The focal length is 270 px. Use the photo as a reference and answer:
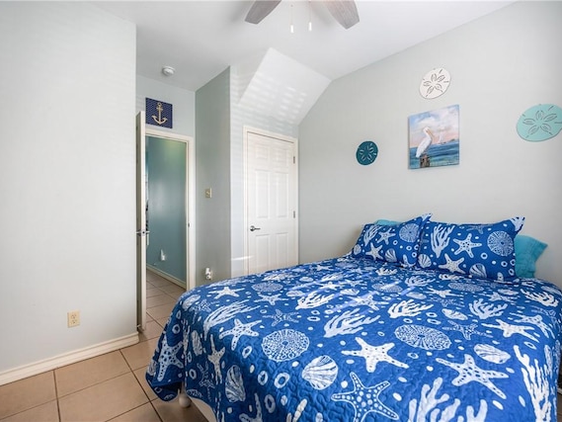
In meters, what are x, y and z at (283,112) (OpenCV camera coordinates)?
(0.05, -1.23, 3.34)

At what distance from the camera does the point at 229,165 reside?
295 centimetres

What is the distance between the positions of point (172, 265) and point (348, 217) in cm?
280

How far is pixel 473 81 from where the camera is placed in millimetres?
2125

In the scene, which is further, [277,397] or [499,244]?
[499,244]

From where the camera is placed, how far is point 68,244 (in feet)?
6.50

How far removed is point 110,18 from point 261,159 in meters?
1.79

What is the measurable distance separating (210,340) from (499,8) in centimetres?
298

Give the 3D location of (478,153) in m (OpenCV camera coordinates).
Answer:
(1.59, -0.46, 2.10)

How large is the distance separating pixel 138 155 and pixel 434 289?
8.30 feet

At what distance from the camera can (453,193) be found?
2.23 meters

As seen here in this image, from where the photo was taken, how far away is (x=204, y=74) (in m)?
3.09

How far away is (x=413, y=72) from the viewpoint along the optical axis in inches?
97.6

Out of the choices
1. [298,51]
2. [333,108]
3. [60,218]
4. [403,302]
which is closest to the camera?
[403,302]

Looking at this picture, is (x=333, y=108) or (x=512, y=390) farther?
(x=333, y=108)

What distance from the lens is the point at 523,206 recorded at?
6.23 feet

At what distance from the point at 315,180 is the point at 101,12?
99.0 inches

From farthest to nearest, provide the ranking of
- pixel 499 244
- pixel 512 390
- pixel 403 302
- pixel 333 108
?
1. pixel 333 108
2. pixel 499 244
3. pixel 403 302
4. pixel 512 390

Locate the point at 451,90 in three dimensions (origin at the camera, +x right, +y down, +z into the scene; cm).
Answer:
(146, -103, 224)

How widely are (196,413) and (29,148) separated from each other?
6.51 feet

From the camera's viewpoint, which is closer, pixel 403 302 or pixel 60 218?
pixel 403 302

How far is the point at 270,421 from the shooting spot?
772mm

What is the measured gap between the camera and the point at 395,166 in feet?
8.55
